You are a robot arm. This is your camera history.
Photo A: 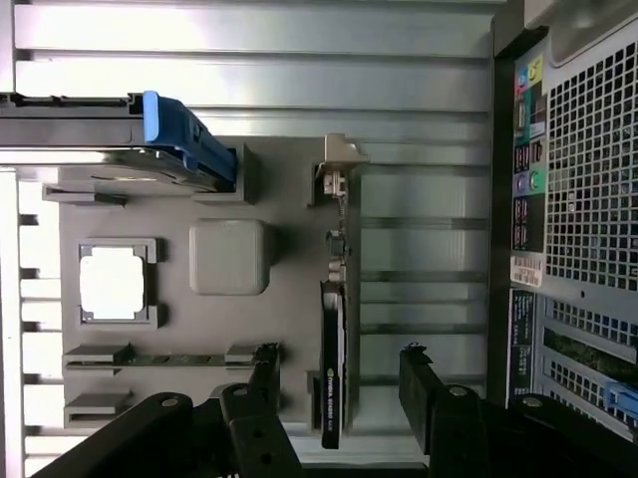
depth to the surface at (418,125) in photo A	29 centimetres
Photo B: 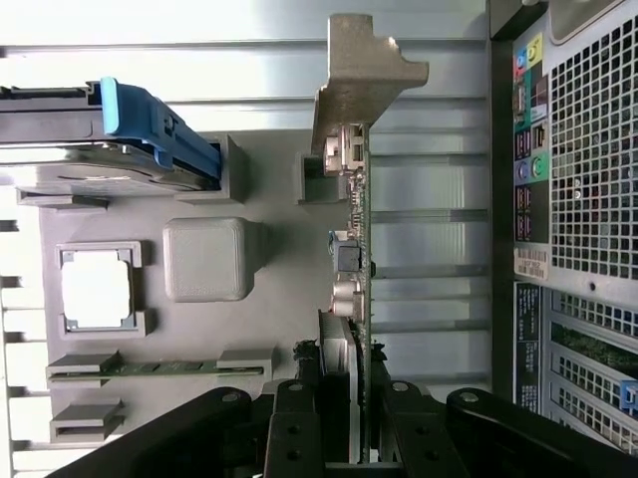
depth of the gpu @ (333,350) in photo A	21 centimetres
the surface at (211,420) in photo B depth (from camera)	9 centimetres
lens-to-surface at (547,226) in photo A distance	23 centimetres
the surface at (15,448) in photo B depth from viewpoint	29 centimetres
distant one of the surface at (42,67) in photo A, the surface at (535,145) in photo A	the surface at (42,67) in photo A
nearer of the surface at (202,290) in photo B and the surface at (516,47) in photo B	the surface at (202,290) in photo B
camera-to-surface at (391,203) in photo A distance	29 centimetres
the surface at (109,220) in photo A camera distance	28 centimetres
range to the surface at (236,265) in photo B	13 centimetres
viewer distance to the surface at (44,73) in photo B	27 centimetres
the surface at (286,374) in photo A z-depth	29 centimetres
